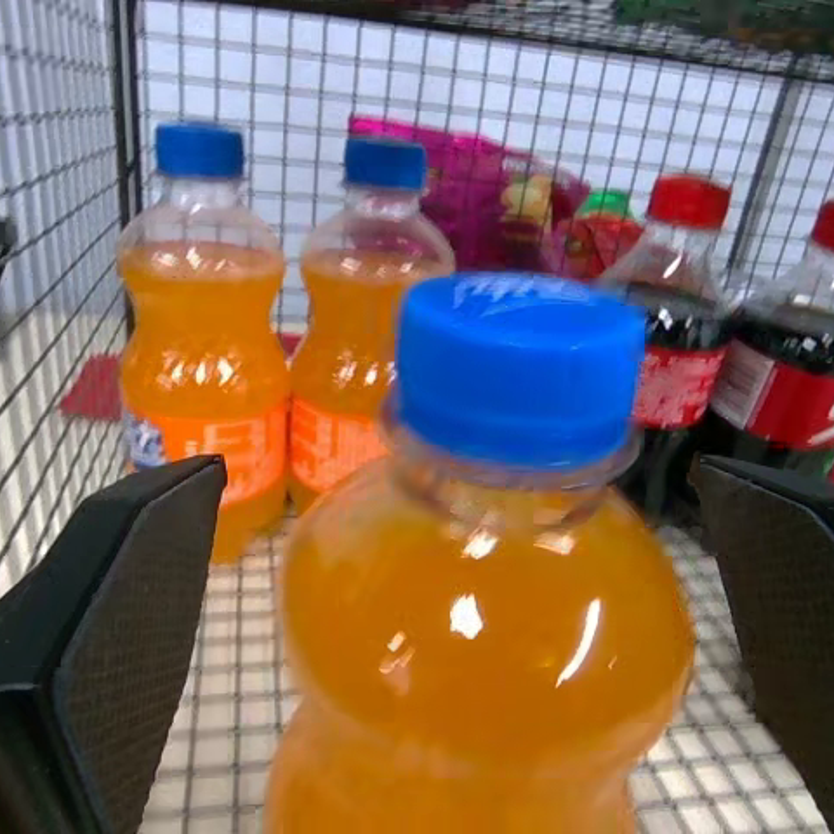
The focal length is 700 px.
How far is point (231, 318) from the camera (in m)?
0.25
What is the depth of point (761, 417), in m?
0.28
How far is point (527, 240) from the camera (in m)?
0.39
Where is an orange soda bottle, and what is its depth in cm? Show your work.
Position in the image: (362, 259)
Endpoints: (290, 489), (421, 147)
Apparent size = √((421 - 290)² + (489 - 147)²) = 366 px
Actual size ≈ 14.2 cm
Distance from the camera = focal length × actual size / apparent size = 700 × 14.2 / 366 = 27.2 cm
